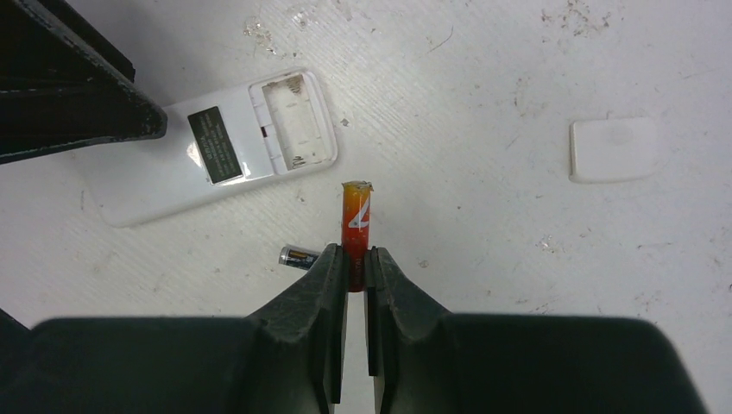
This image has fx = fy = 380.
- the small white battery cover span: 2.0 inches.
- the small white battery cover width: 1.4 inches.
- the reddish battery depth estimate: 5.5 inches.
